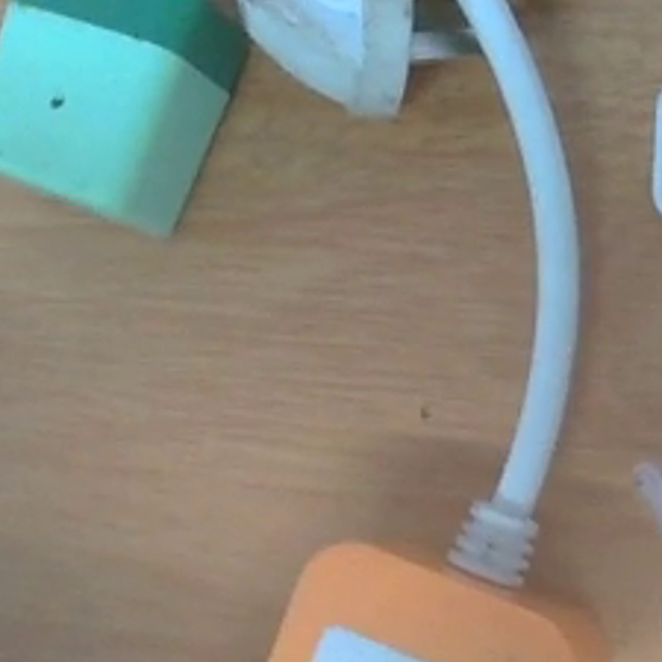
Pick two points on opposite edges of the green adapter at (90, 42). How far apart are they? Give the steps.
Physical size: about 4.5 cm
Opposite edges: (7, 9), (228, 98)
Apparent size = sqrt((228 - 7)^2 + (98 - 9)^2) = 238 px
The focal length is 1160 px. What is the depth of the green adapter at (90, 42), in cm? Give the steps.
Depth = focal length * physical size / apparent size = 1160 * 4.5 / 238 = 21.9 cm
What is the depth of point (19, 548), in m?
0.243
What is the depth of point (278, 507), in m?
0.225
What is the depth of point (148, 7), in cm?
21.1
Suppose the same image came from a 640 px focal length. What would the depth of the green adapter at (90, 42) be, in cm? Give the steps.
Depth = focal length * physical size / apparent size = 640 * 4.5 / 238 = 12.1 cm
